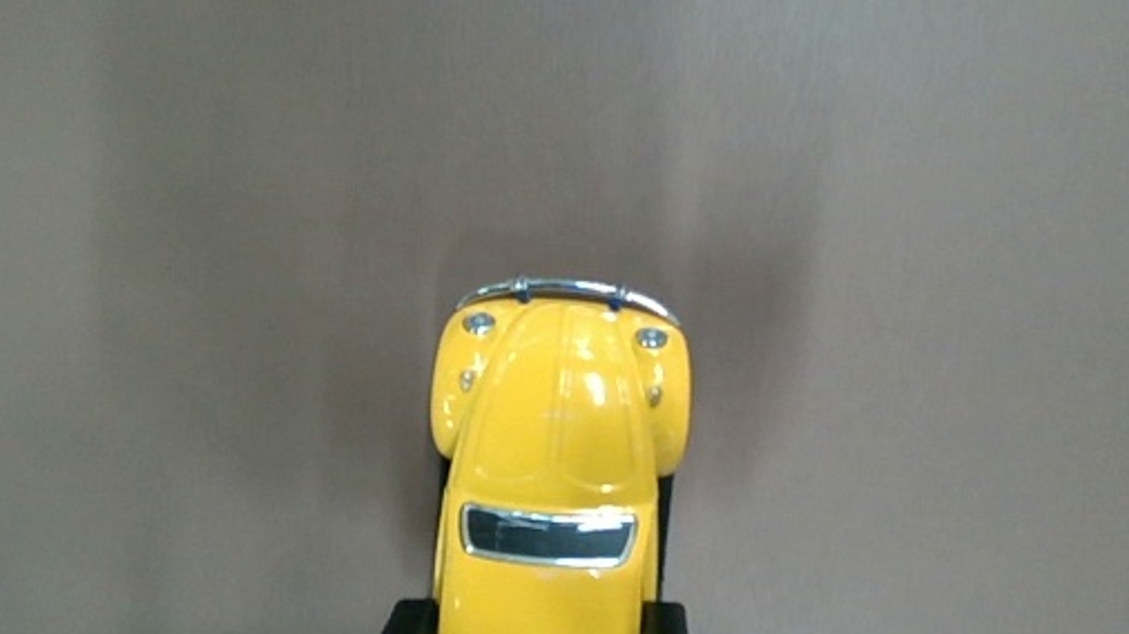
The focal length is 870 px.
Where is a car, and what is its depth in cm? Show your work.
Position in the image: (554, 539)
Edge pixels: (436, 551), (660, 569)
Size in pixels = √((660 − 436)² + (569 − 551)²) = 225 px
True size ≈ 3.8 cm
Distance = focal length × true size / size in pixels = 870 × 3.8 / 225 = 14.7 cm
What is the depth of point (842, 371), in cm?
17.0
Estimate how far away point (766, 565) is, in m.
0.176
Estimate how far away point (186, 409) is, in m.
0.170
